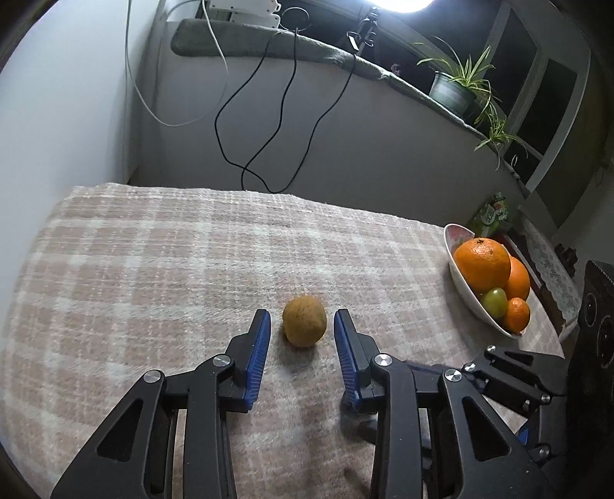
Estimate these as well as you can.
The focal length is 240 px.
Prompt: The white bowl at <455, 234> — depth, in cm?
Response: 27.2 cm

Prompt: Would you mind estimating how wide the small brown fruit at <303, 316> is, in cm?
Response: 2.5 cm

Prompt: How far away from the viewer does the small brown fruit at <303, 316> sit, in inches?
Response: 5.2 in

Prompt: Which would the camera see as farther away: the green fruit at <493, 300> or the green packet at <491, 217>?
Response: The green packet

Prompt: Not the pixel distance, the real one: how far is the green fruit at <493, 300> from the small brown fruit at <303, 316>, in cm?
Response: 19.5 cm

